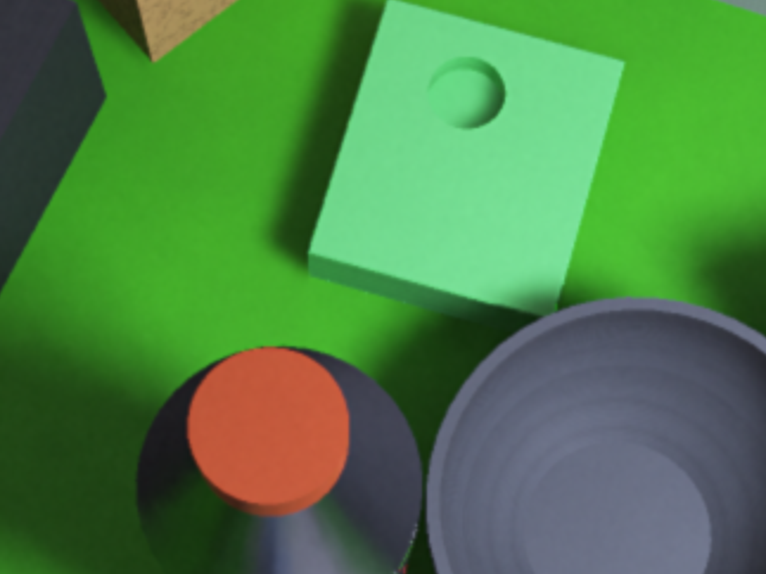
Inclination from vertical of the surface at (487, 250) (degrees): 90 degrees
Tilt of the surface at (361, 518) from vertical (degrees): 26 degrees
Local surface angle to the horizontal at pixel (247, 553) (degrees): 64 degrees
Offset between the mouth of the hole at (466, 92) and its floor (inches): 0.4 inches
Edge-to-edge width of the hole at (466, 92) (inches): 0.9 inches
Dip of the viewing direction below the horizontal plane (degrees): 72 degrees
